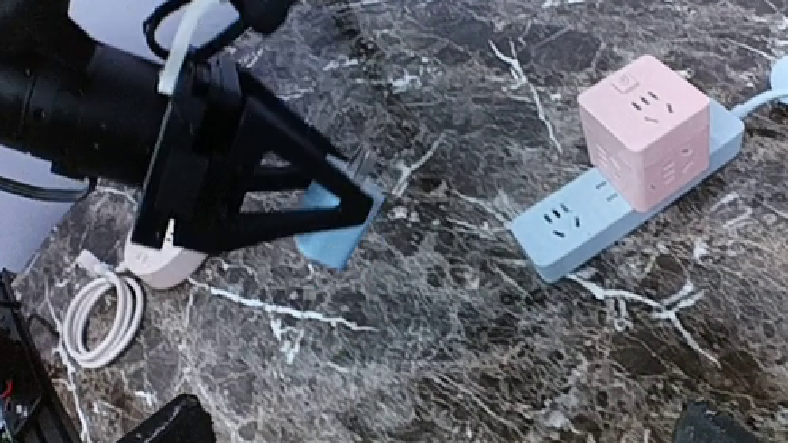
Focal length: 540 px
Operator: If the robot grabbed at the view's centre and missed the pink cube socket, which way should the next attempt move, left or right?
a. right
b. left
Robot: a
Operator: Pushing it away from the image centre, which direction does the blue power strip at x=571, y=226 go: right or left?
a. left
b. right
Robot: b
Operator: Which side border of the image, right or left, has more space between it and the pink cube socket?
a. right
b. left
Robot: b
